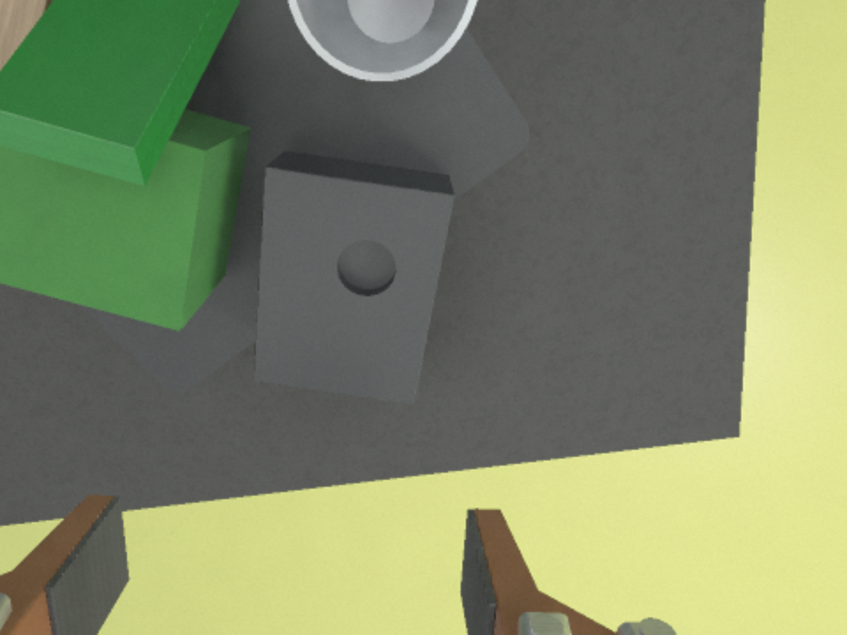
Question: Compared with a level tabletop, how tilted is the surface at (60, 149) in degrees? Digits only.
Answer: 37

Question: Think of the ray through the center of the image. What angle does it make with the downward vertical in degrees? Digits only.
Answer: 25

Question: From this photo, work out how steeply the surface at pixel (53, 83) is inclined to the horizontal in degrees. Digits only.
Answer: 53

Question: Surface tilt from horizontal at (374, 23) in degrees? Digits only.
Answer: 1

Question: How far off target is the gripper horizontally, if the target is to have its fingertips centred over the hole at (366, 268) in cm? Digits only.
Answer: 2

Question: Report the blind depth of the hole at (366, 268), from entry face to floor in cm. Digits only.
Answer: 1

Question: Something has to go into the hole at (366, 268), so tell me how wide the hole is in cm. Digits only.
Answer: 3

